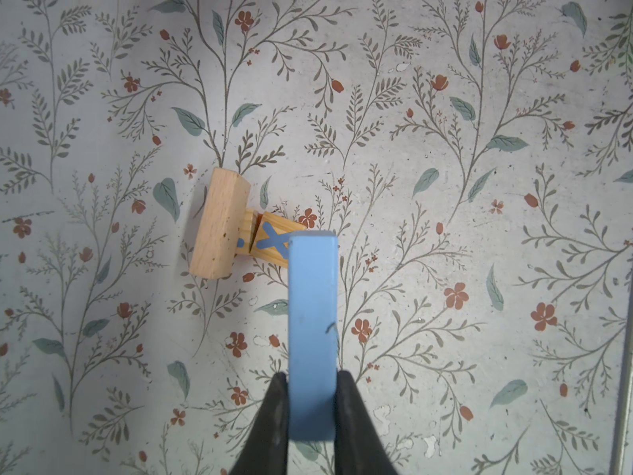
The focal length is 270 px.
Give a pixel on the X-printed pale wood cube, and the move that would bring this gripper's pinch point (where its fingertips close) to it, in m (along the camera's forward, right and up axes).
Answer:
(275,244), offset (0.084, -0.027, 0.046)

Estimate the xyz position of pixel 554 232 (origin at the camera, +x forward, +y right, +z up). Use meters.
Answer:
(0.198, 0.177, 0.004)

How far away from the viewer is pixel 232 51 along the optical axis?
8.60 inches

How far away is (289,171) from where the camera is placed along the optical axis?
0.210 meters

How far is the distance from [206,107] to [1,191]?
18.7 centimetres

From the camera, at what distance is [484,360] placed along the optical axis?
19.5 centimetres

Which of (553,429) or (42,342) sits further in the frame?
(42,342)

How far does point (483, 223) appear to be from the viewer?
7.90 inches

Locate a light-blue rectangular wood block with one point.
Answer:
[312,304]

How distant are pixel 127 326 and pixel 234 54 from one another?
0.223 metres

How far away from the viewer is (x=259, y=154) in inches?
8.37

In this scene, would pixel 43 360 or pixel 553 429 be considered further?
pixel 43 360

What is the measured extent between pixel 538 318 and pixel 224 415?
0.242 metres

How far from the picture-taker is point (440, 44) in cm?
21.0

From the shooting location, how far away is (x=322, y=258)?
7.8cm

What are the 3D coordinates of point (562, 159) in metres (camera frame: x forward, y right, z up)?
(0.200, 0.185, 0.055)

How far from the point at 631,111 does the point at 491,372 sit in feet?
0.690

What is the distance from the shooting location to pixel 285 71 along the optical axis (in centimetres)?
21.5
